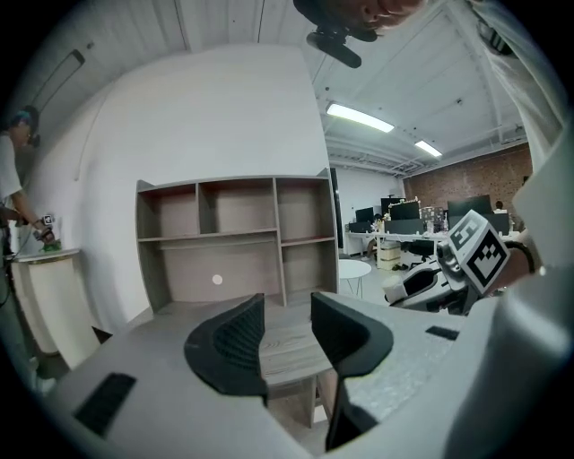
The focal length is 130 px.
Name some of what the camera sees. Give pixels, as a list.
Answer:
- shelf hutch (234, 238)

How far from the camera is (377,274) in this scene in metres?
2.362

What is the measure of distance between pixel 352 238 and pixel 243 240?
393.1 cm

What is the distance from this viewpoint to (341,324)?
0.063 meters

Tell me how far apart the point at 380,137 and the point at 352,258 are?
10.733 ft

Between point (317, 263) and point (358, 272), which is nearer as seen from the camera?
point (317, 263)

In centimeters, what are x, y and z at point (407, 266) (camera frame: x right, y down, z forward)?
(249.0, 84.4, 221.7)

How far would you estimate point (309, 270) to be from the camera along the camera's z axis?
2.291 ft

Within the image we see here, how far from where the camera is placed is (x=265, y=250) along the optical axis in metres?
0.649

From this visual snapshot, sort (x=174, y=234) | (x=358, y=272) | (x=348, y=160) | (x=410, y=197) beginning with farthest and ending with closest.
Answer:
(x=410, y=197), (x=348, y=160), (x=358, y=272), (x=174, y=234)

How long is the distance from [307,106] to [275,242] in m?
0.895

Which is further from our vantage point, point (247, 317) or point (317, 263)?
point (317, 263)

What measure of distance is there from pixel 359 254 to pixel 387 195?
95.99 inches

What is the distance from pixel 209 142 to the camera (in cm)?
58.5

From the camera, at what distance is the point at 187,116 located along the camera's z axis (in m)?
0.549

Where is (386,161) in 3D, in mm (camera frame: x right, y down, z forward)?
(3124, -2059, 3522)

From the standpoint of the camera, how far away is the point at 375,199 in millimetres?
4084

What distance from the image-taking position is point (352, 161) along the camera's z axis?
358.1 cm
